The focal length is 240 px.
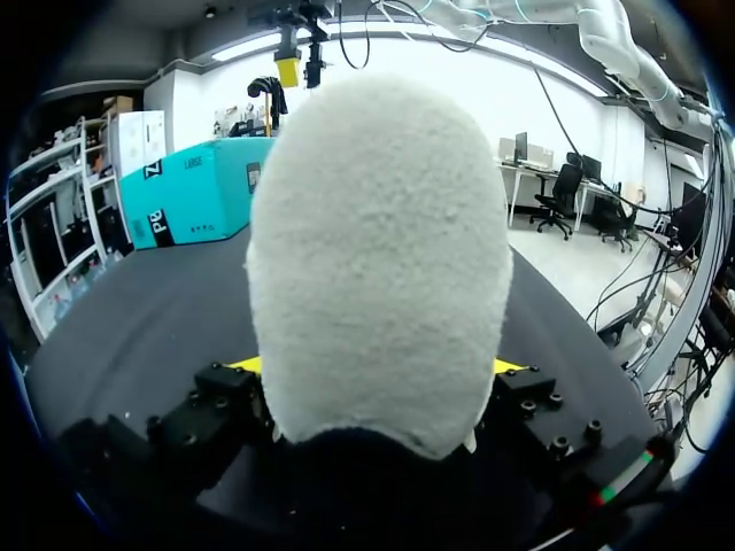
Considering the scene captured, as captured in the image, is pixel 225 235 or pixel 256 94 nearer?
pixel 225 235

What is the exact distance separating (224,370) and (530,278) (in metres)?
0.262

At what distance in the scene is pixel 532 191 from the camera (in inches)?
116.05

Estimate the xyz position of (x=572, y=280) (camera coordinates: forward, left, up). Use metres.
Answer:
(1.543, -1.698, -0.093)

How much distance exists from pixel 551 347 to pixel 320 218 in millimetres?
175

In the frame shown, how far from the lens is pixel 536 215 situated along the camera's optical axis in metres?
2.721

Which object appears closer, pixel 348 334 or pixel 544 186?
pixel 348 334

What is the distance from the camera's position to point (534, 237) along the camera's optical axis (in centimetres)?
236.6

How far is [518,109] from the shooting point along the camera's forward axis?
8.124 feet

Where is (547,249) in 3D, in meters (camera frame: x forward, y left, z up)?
(2.073, -1.840, 0.213)

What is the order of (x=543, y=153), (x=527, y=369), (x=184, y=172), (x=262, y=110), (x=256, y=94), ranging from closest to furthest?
(x=527, y=369), (x=184, y=172), (x=256, y=94), (x=262, y=110), (x=543, y=153)

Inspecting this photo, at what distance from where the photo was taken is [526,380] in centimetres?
6.3

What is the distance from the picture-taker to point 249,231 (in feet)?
1.161

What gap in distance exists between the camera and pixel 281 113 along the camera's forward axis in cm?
209.7

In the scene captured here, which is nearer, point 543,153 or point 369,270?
point 369,270

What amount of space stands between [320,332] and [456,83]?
360.7 centimetres

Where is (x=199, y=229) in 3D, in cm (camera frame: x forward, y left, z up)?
(31.2, 28.0, 6.6)

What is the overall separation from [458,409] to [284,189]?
63 mm

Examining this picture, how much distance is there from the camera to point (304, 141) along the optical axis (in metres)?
0.042

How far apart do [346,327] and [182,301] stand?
0.234 meters

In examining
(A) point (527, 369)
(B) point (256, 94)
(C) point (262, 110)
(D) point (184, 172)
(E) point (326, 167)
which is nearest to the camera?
(E) point (326, 167)

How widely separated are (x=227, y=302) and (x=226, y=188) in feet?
0.718

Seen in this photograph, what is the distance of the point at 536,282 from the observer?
205 mm
